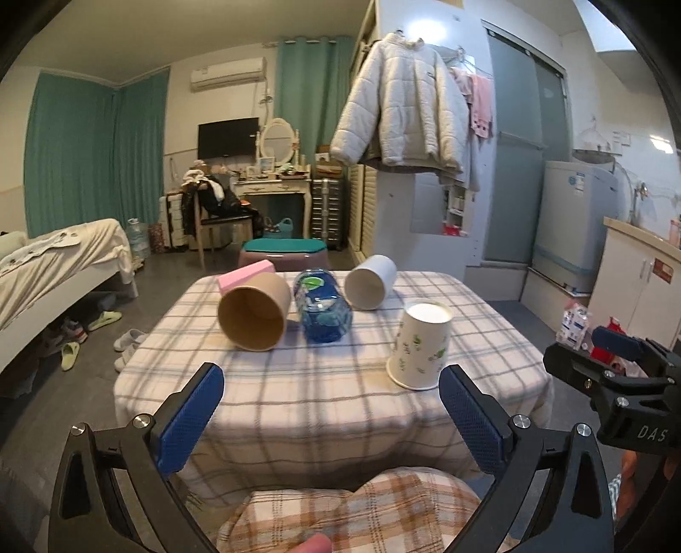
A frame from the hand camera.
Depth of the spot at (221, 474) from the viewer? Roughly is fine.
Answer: 25 cm
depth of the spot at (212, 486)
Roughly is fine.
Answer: 25 cm
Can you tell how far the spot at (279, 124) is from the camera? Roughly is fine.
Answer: 234 cm
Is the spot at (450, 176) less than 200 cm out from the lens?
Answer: Yes
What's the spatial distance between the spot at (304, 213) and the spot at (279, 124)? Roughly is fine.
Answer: 104 cm
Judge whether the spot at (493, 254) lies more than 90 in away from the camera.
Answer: No
